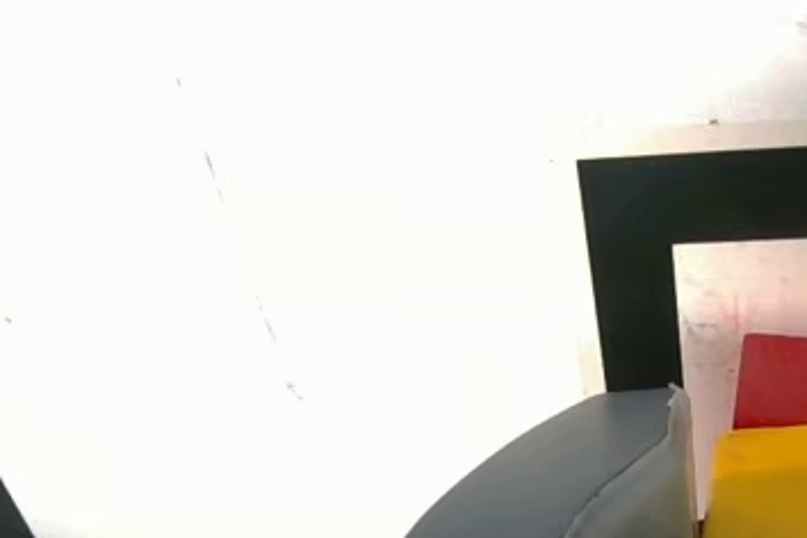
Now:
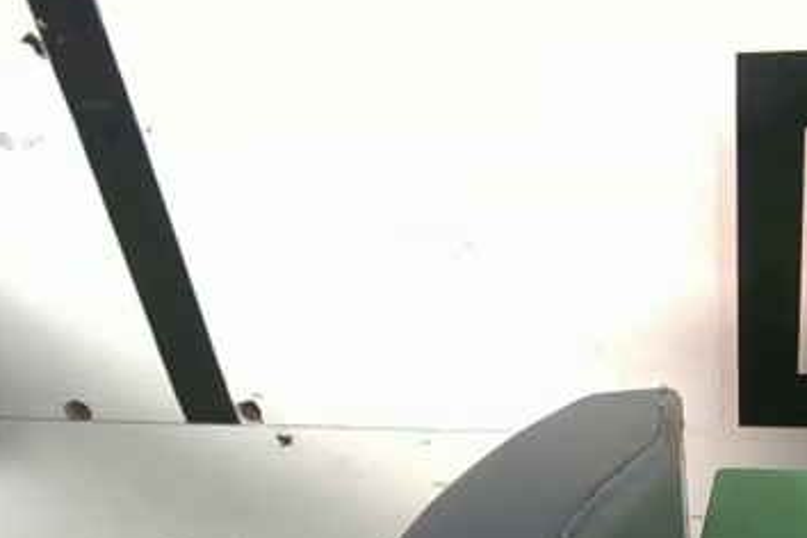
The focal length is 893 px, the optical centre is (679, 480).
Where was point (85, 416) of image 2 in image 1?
out of view
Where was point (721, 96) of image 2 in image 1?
[568, 211]
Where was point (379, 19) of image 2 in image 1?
[139, 134]
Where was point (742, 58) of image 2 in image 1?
[585, 165]
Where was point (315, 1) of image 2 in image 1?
[58, 114]
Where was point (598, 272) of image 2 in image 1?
[444, 415]
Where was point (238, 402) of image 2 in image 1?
out of view
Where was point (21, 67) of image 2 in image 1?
out of view
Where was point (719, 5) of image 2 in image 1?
[549, 105]
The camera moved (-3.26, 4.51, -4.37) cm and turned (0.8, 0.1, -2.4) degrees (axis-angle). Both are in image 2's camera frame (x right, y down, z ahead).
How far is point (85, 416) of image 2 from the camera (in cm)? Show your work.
In image 1: out of view, so can't triangulate
Depth ≈ 30.7 cm
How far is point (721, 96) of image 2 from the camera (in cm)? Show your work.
In image 1: (568, 211)
Lens distortion: small
Without the rotation = (568, 211) rotated by (-0.8, -0.1, 2.4) degrees = (578, 220)
Disparity in x = 578 - 721 = -143 px
Pixels from centre = 578 - 679 = -101 px
Depth = (focal length · move right - pixels from centre · move ahead) / disparity = (893 · (-3.26) - (-101) · (-4.37)) / (-143) = (-2911.18 - 441.37) / (-143) = -3352.55 / (-143) = 23.4 cm
